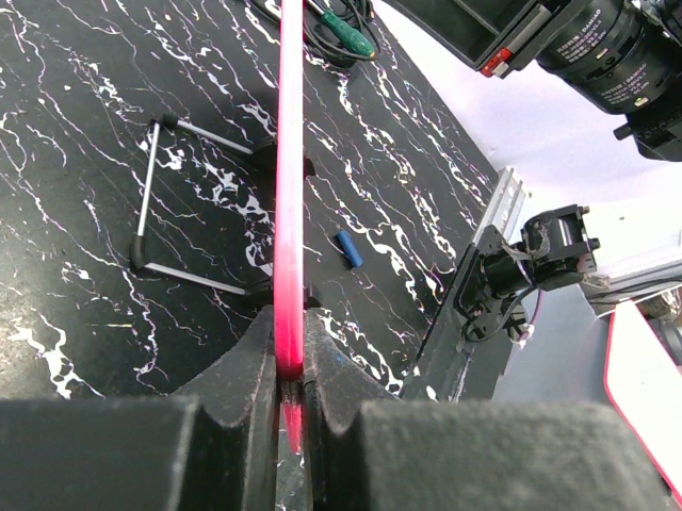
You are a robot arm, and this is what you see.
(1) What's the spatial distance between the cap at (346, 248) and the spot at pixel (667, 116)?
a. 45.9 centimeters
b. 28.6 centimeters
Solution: b
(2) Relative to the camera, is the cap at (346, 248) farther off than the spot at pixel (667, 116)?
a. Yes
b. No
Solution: a
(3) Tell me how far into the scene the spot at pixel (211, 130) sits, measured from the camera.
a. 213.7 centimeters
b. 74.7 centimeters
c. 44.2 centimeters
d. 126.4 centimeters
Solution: c
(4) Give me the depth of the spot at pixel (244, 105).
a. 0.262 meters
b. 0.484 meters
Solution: b
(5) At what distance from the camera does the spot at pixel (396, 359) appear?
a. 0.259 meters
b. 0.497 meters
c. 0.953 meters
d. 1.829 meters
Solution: b
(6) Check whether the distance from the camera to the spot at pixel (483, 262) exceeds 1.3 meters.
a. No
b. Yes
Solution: a
